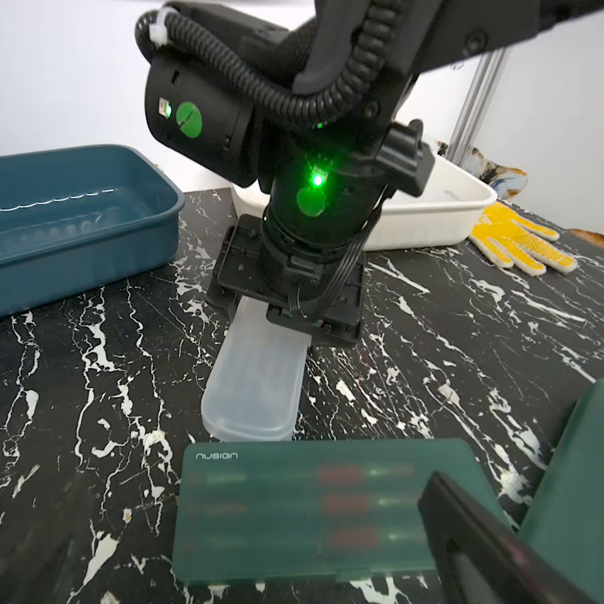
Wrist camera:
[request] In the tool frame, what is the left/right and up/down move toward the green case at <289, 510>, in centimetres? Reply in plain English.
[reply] The in-plane displacement from the gripper axis to the green case at <289, 510> amounts to 1.7 cm to the right and 11.3 cm down.
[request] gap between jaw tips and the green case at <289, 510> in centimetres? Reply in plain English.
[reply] From the fingertips, the distance to the green case at <289, 510> comes to 13.2 cm.
